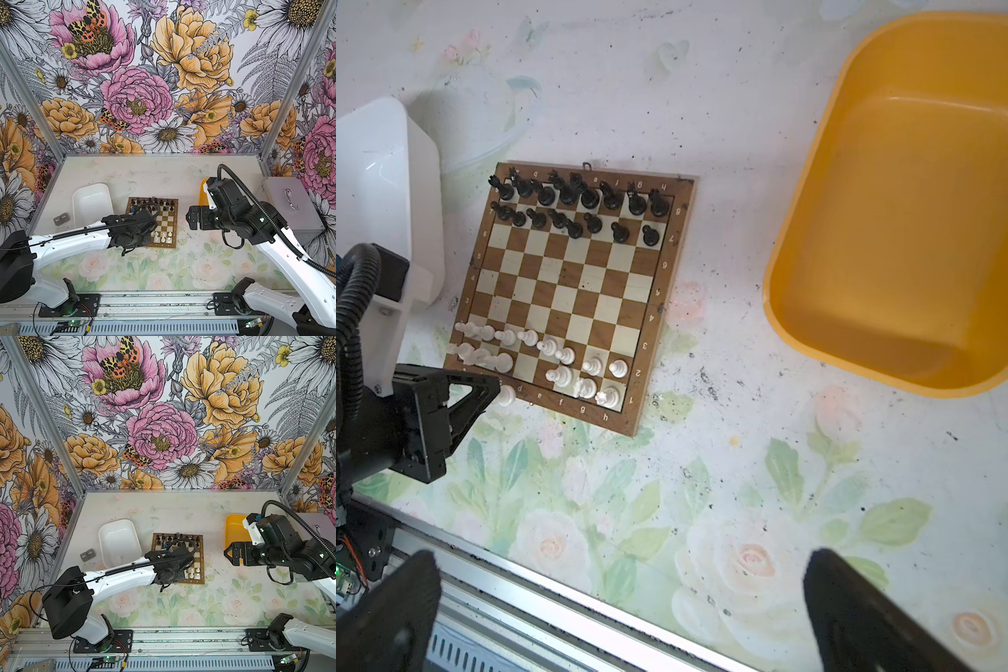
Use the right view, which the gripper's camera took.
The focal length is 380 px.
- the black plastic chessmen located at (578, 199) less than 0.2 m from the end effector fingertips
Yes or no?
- no
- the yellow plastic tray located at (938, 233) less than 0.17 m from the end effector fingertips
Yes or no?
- no
